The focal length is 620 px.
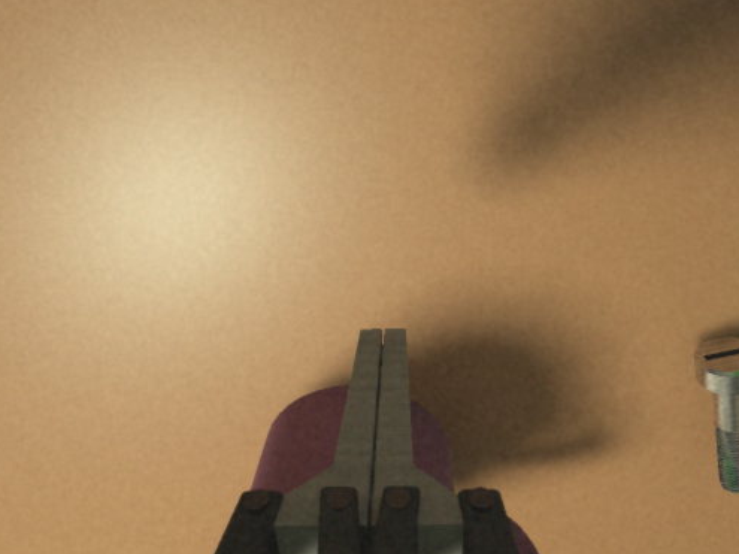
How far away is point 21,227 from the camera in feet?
0.774

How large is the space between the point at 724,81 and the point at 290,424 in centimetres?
19.9

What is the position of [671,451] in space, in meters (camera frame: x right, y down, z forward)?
(0.133, 0.077, 0.267)

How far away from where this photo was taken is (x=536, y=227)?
0.218m

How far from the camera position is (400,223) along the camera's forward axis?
222mm

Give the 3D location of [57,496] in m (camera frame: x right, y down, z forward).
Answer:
(-0.150, 0.106, 0.312)

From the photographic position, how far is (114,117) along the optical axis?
0.692 feet

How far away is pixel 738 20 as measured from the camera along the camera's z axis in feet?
0.583

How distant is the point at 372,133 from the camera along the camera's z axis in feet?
0.675

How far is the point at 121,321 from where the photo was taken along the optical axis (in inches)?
10.01

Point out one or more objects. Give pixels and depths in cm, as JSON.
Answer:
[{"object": "bolt", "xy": [729, 383], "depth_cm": 21.8}]

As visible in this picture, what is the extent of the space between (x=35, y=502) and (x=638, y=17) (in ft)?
1.098

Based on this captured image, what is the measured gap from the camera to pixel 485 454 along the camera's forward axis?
276 mm

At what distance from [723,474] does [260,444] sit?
7.84 inches
